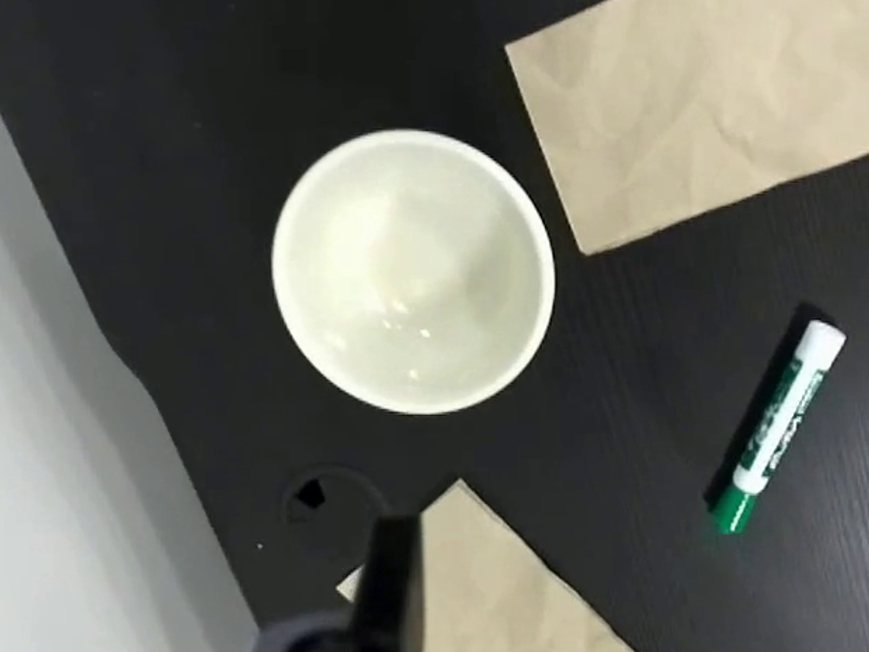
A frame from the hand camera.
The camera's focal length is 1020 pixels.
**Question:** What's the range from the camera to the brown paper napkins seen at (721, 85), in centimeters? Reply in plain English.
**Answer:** The estimated depth of the brown paper napkins seen at (721, 85) from the camera is 46.6 centimeters.

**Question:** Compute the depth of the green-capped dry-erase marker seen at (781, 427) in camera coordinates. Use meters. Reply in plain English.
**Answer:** The green-capped dry-erase marker seen at (781, 427) lies at roughly 0.512 meters from the camera.

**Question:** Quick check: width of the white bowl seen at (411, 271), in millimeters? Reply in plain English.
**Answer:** The white bowl seen at (411, 271) measures 126 millimeters across.

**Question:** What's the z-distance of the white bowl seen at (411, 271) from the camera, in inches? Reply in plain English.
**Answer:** The distance between the lens and the white bowl seen at (411, 271) is 19.9 inches.

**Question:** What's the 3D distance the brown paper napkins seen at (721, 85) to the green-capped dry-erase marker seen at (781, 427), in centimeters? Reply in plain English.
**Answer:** Going straight from the brown paper napkins seen at (721, 85) to the green-capped dry-erase marker seen at (781, 427) covers 16.7 centimeters.

